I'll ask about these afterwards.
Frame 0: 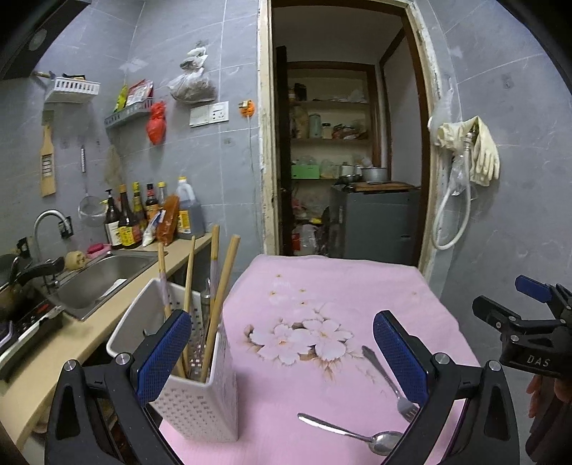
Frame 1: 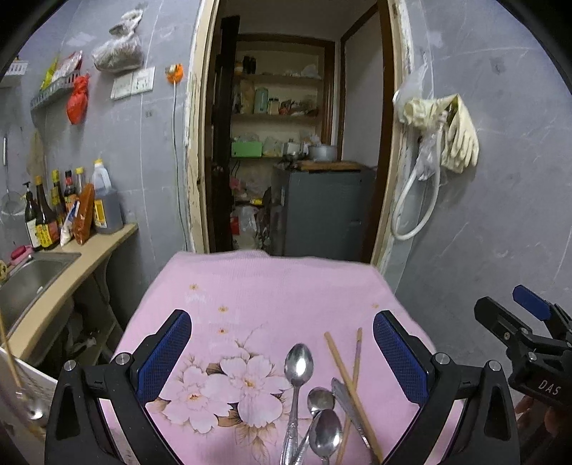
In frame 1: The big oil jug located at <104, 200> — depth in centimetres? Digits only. 51.0
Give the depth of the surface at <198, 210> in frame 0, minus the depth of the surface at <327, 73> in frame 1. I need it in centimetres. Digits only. -58.5
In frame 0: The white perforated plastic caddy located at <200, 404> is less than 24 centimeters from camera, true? Yes.
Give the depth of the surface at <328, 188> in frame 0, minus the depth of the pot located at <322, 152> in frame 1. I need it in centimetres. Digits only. 74.1
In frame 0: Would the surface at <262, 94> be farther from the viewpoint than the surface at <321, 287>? Yes.
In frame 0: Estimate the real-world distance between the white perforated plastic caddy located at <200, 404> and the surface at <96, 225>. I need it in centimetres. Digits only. 98.2
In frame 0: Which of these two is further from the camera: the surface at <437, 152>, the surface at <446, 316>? surface at <437, 152>
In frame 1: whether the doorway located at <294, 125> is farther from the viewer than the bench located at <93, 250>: Yes.
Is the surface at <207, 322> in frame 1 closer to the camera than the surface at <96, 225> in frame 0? Yes.
